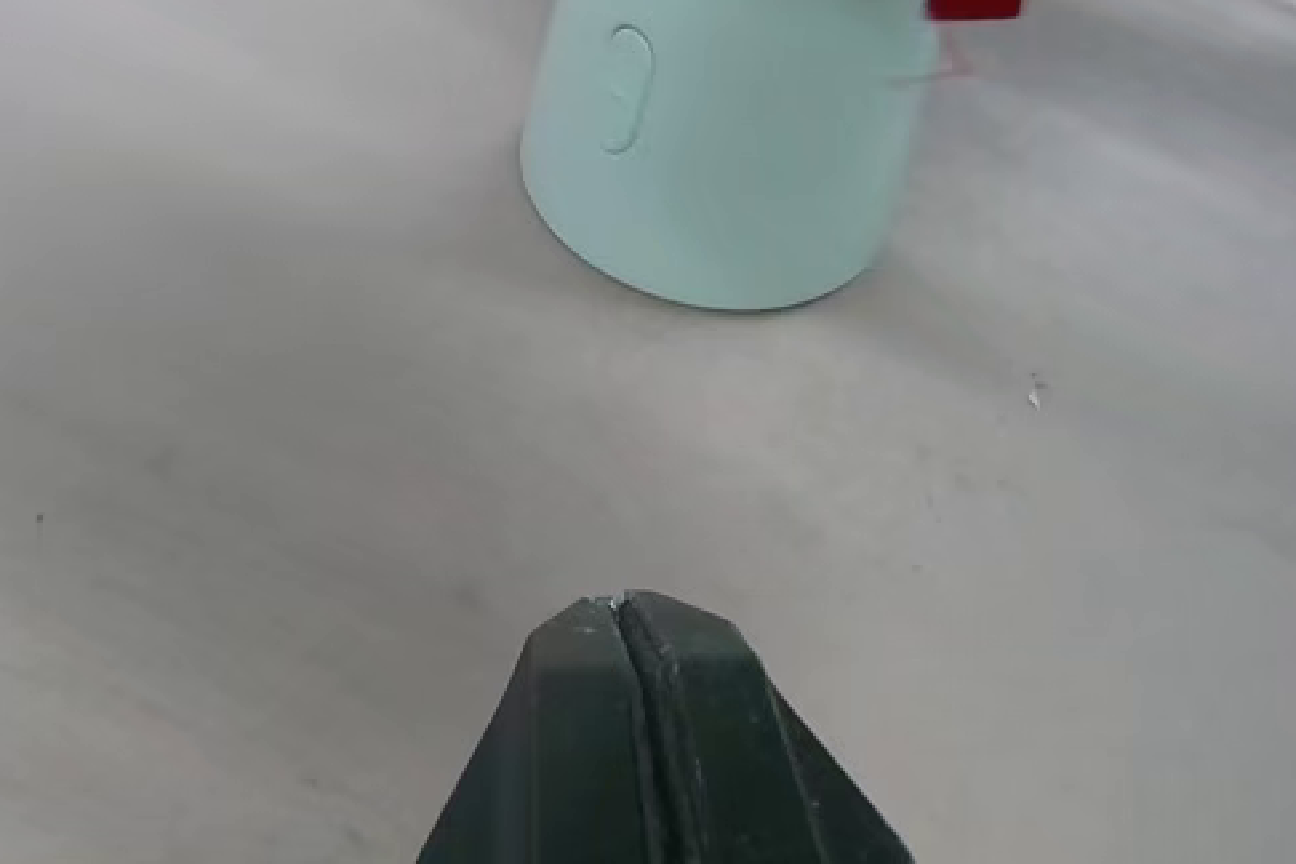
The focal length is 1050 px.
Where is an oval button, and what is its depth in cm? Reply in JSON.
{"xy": [630, 52], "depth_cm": 17.8}
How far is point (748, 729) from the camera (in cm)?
7.0
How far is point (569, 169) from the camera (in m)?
0.20
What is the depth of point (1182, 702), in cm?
16.8
